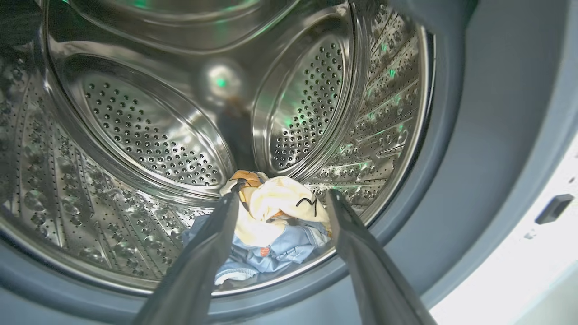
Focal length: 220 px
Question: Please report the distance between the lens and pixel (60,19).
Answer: 0.206 m

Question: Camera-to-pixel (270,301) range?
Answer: 0.208 m

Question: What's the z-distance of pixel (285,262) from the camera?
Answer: 0.221 m

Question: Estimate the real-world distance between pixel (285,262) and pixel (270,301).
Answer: 0.036 m

